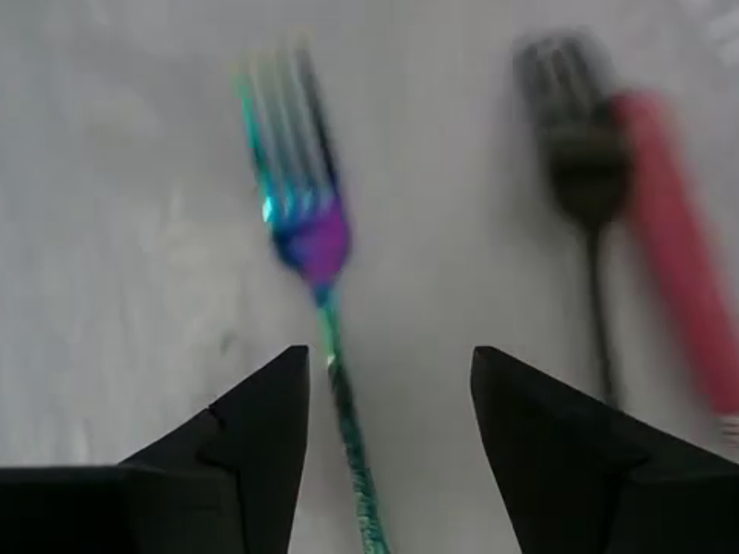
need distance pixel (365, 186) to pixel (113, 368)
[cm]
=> roughly 9.2 cm
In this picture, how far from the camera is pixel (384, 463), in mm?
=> roughly 136 mm
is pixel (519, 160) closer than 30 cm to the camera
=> yes
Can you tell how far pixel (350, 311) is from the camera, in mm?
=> roughly 145 mm
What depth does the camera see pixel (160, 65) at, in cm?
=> roughly 16.3 cm
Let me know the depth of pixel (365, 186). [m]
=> roughly 0.153 m
